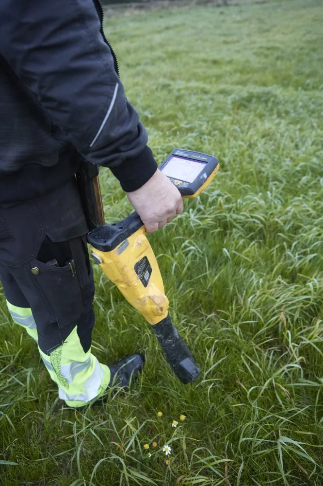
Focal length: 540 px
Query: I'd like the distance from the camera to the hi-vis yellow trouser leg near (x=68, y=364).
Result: Around 157.5 cm
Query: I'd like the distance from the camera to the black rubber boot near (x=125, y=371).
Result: Around 179.3 cm
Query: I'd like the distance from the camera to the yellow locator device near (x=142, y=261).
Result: Around 148.8 cm
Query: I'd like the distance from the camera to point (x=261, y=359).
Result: Around 175.1 cm
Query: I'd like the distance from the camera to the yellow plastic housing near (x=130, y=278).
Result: Around 145.1 cm
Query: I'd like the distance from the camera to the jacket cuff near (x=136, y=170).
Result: Around 132.0 cm
